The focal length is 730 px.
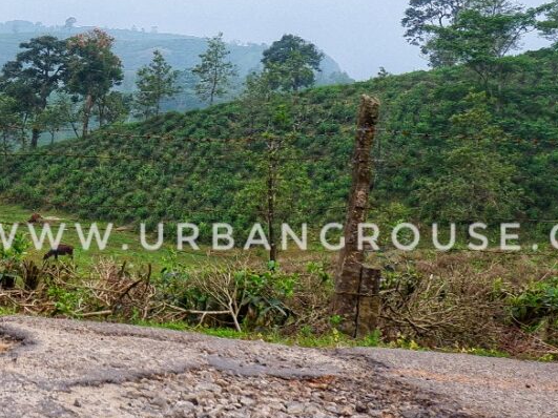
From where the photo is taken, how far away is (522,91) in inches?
1186

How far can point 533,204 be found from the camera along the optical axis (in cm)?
2433

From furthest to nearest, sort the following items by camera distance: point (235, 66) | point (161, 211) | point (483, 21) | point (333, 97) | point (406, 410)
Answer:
point (235, 66), point (333, 97), point (483, 21), point (161, 211), point (406, 410)

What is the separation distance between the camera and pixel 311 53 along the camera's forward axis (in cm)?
6021

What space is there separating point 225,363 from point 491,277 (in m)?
4.51

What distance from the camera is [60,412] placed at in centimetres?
323

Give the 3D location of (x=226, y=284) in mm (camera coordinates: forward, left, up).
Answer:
(6557, 467, -674)

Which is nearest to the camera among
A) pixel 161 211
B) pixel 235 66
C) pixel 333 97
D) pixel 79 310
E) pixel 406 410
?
pixel 406 410

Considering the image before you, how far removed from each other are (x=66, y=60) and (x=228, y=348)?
46138 mm

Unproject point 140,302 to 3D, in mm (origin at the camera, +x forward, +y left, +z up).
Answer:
(6542, 1228, -838)

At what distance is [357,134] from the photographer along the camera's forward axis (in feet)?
21.0

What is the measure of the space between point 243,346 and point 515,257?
1126 cm

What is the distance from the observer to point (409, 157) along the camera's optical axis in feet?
92.4

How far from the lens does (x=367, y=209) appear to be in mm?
6467

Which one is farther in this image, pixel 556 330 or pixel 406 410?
pixel 556 330

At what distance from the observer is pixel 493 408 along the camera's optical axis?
12.3ft

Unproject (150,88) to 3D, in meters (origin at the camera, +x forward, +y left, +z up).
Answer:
(45.77, 7.85, 7.38)

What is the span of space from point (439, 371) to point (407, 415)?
1.01 metres

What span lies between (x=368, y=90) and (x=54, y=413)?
3766 centimetres

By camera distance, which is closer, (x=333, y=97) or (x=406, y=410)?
(x=406, y=410)

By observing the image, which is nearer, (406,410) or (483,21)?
(406,410)

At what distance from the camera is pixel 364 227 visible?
6338mm

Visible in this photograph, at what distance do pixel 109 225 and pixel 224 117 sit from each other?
32.3 meters
